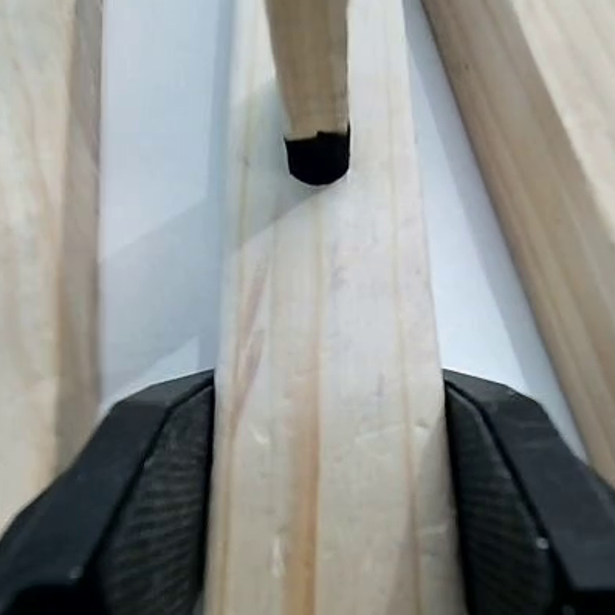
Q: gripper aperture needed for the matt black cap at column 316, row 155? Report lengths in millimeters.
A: 12 millimeters
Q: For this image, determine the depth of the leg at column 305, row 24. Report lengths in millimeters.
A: 65 millimeters
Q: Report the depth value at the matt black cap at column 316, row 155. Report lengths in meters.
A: 0.090 meters
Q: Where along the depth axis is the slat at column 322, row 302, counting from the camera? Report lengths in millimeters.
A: 88 millimeters
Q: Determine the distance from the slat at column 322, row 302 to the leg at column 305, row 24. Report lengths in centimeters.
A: 4.3 centimeters
